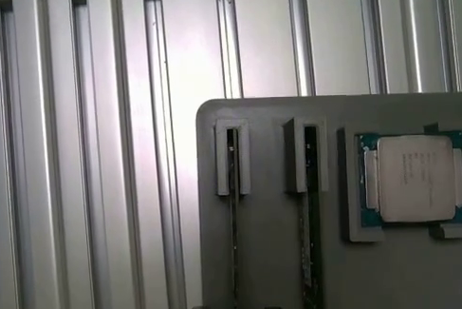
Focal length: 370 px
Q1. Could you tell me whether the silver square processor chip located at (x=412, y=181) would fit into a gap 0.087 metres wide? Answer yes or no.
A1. Yes.

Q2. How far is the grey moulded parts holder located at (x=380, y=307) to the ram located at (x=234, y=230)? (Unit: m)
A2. 0.086

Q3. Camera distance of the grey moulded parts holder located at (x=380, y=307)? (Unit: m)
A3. 0.192

